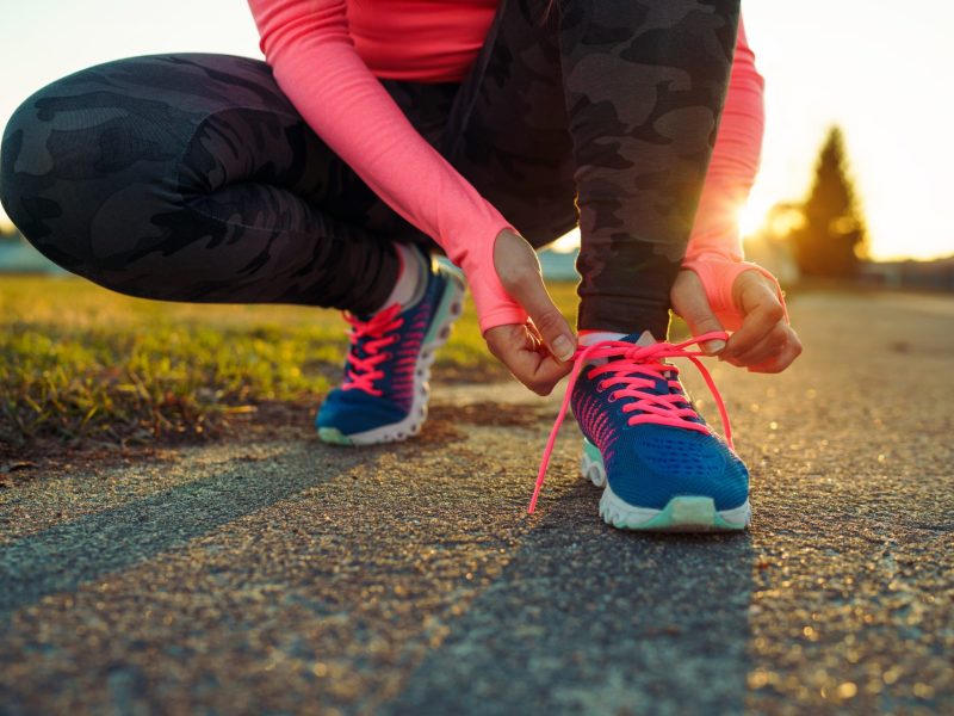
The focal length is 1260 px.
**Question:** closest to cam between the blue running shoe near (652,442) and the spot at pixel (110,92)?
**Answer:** blue running shoe near (652,442)

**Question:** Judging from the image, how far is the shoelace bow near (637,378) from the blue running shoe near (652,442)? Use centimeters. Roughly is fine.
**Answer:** 6

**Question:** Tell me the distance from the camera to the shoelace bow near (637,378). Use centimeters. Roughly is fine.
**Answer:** 88

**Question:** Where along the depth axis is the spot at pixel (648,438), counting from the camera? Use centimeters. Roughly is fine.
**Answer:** 85

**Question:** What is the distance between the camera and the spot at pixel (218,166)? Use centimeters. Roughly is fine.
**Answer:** 100

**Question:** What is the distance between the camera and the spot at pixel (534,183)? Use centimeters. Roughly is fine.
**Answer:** 114

